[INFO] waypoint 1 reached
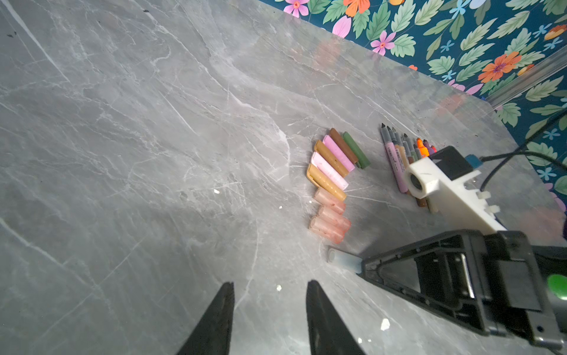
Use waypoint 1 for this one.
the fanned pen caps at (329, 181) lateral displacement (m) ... right: 0.073
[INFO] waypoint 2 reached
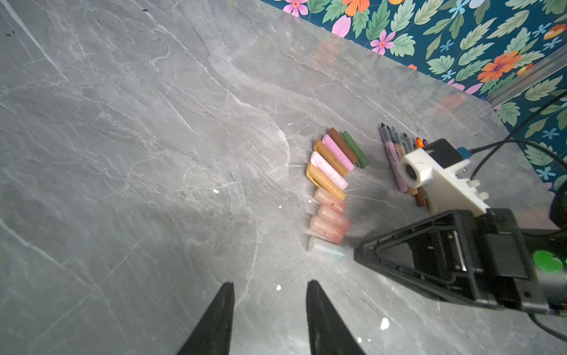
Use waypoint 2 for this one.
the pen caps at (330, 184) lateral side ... right
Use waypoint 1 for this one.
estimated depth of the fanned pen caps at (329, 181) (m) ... 0.242
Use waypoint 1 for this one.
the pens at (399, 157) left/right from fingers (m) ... right: 0.207
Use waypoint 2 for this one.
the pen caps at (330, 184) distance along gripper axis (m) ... 0.150
